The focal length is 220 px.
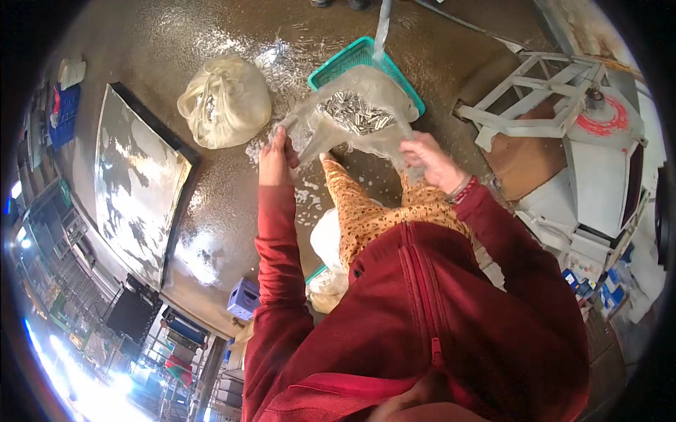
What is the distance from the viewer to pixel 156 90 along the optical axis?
0.900 metres

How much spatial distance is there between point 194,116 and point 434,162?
1244mm

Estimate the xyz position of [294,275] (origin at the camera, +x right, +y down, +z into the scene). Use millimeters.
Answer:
(-81, 102, 347)

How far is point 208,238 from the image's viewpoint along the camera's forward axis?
59.58 inches

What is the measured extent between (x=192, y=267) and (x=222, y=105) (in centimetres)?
173.5

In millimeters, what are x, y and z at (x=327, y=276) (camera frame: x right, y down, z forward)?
(-105, 424, 1442)

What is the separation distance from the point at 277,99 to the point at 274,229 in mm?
973

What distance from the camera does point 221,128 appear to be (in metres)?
0.958

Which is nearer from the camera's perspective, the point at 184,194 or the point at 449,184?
the point at 449,184

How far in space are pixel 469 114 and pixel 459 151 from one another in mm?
280

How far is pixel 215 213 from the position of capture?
139.9 cm

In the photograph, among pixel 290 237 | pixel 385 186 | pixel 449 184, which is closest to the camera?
pixel 449 184

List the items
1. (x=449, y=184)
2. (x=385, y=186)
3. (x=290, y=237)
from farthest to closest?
(x=385, y=186), (x=290, y=237), (x=449, y=184)

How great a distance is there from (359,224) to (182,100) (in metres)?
1.191

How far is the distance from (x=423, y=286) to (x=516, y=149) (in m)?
1.113

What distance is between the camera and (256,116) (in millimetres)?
978

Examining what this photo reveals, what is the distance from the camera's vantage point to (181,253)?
67.74 inches

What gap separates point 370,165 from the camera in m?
1.184

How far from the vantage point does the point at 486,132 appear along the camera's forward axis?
0.747m

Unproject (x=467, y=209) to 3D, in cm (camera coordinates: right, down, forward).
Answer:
(19.2, -0.9, 29.5)

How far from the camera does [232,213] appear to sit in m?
1.390

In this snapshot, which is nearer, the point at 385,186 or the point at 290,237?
the point at 290,237
